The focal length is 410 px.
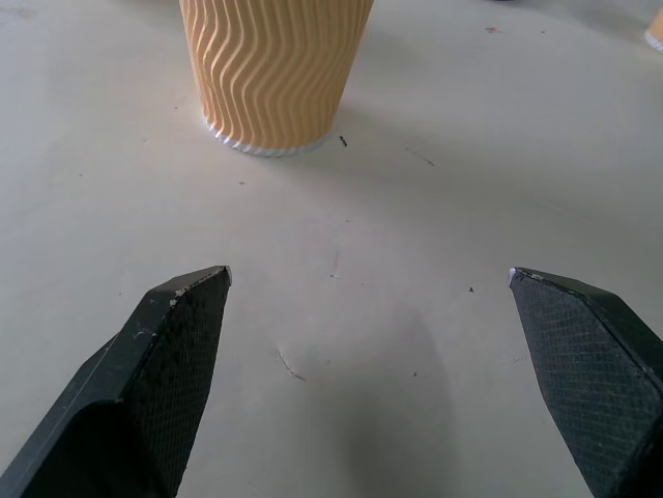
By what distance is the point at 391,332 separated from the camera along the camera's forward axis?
0.403ft

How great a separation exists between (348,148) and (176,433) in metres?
0.127

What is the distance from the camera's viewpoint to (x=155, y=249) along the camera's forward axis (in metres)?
0.129

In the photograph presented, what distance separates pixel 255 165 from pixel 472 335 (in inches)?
3.89

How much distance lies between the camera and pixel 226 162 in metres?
0.156

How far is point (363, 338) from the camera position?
0.120 m

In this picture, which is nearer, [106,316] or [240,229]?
[106,316]

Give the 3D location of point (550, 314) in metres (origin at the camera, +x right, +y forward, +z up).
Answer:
(0.045, 0.083, -0.013)

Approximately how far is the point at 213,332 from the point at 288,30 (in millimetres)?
85

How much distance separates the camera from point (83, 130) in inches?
6.03

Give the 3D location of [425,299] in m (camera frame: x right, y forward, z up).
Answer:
(0.030, 0.131, -0.016)

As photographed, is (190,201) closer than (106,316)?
No

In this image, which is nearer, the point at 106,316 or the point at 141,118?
the point at 106,316

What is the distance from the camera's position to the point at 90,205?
134 millimetres

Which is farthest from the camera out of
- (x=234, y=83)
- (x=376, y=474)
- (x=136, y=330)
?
(x=234, y=83)

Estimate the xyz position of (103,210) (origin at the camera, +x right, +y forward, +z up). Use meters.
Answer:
(-0.075, 0.134, 0.013)

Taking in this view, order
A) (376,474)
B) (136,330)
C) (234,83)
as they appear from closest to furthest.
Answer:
(136,330), (376,474), (234,83)

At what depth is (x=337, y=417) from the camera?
0.346 ft

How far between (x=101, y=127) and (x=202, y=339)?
0.117 metres

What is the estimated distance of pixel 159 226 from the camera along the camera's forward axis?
5.27 inches

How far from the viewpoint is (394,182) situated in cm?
16.1

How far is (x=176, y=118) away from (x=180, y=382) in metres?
0.127

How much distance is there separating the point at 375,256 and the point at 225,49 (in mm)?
80
